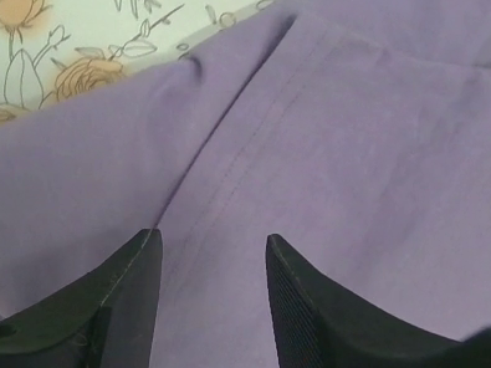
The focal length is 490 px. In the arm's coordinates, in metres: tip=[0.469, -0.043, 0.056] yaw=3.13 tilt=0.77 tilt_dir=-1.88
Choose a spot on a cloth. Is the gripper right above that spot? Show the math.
Cloth: at (410, 117)
Spot straight below the gripper: (187, 220)
Error right in the picture ~ 0.091 m
Error up in the picture ~ 0.037 m
Picture right, in the arm's axes = (cos(yaw), sin(yaw)) = (cos(3.13), sin(3.13)) = (-1.000, 0.012)
Picture up, in the arm's axes = (-sin(yaw), cos(yaw)) = (-0.012, -1.000)
Move = error right * picture right + error up * picture up = 0.091 * (-1.000, 0.012) + 0.037 * (-0.012, -1.000) = (-0.091, -0.036) m
Goal = tip + move = (0.469, -0.043) + (-0.091, -0.036) = (0.378, -0.079) m
Length of the move = sqrt((-0.091)**2 + (-0.036)**2) = 0.098 m
Lined up (within 0.02 m)? 0.098 >= 0.02, so no
